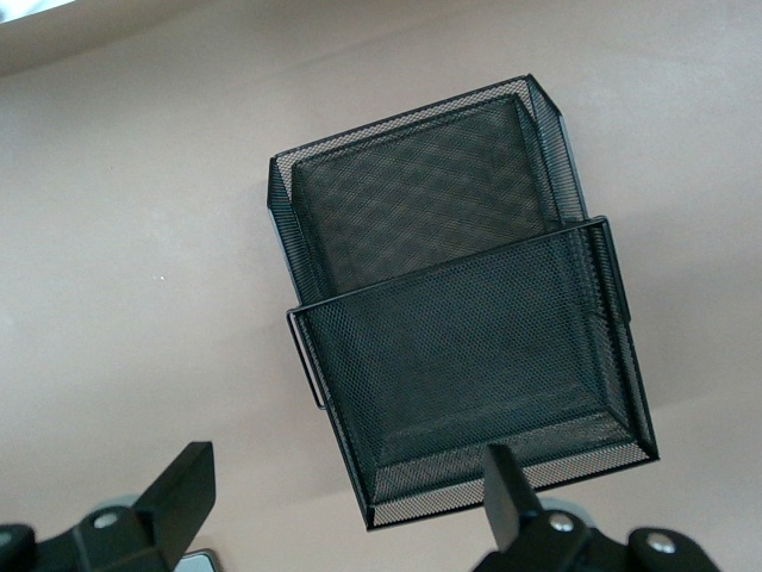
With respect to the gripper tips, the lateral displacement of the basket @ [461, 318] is 3.9 inches right.
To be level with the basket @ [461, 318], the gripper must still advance 13.5 inches.
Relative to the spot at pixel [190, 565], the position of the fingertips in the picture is higher.
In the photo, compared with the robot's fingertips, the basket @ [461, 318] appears higher.
